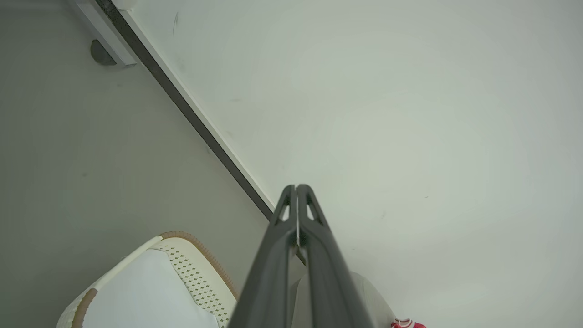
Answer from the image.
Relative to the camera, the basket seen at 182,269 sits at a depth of four hundred sixty-two millimetres.
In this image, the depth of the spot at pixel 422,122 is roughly six hundred forty-nine millimetres.
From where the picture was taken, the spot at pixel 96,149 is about four hundred seventy-five millimetres away.
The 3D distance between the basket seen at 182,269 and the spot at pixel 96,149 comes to three hundred twenty-five millimetres.
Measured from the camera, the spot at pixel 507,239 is eight hundred two millimetres away.
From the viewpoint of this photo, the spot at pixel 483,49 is five hundred thirty-three millimetres away.
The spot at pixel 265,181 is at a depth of eight hundred forty-five millimetres.
